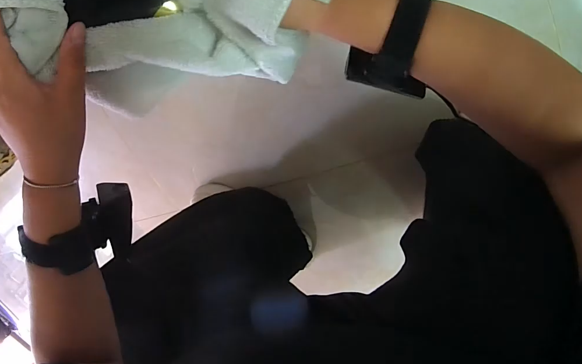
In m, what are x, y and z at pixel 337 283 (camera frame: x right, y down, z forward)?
(0.112, 0.232, 0.805)

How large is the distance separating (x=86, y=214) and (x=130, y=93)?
0.11 meters

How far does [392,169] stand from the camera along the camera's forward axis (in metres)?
0.60

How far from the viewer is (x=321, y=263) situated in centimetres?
78.9

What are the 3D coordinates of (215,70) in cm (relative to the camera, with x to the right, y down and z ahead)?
(-5.6, -8.6, 26.3)

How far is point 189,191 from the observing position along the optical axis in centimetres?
74.4

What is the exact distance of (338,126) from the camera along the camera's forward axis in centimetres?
57.7

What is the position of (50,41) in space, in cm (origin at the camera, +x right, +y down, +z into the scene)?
(-16.2, -9.9, 19.3)

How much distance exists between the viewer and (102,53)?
221mm

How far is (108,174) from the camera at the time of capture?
80.2 centimetres

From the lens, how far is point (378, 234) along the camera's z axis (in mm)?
691

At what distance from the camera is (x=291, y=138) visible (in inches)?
24.12

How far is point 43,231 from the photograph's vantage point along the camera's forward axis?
0.23 metres
